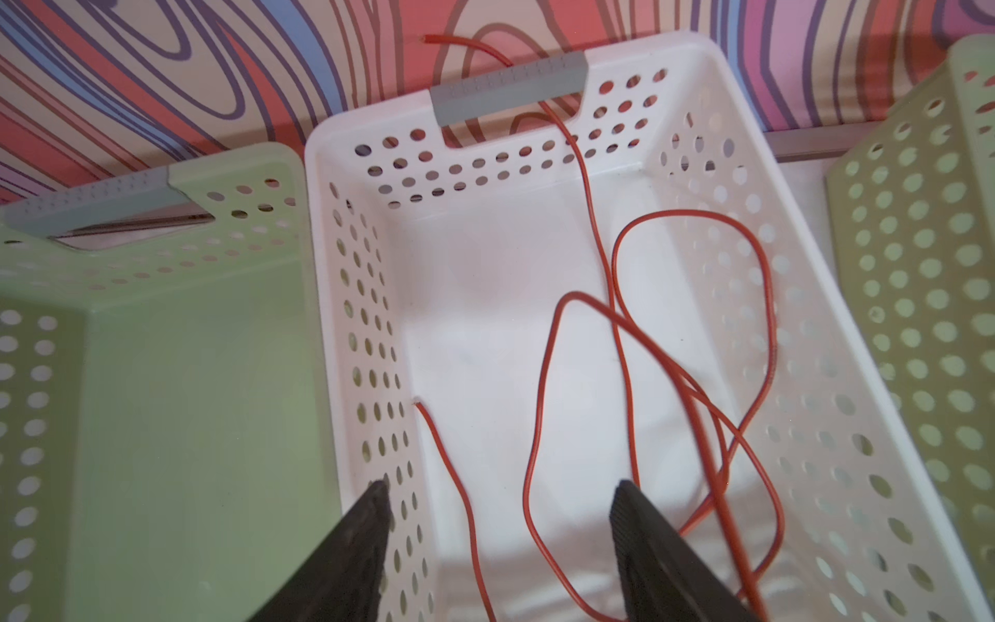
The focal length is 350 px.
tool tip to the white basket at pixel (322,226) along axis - 3.8 inches
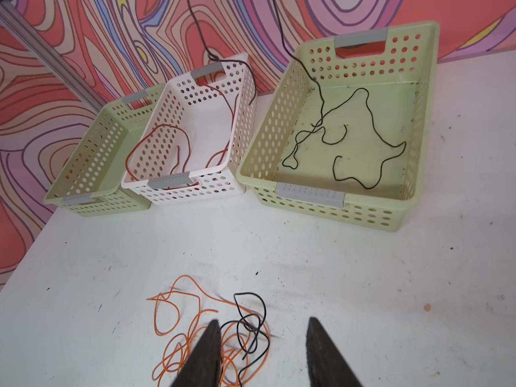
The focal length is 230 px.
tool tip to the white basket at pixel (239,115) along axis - 13.5 inches
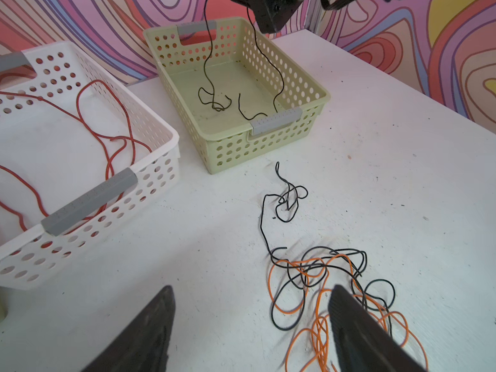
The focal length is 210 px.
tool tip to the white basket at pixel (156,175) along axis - 6.8 inches
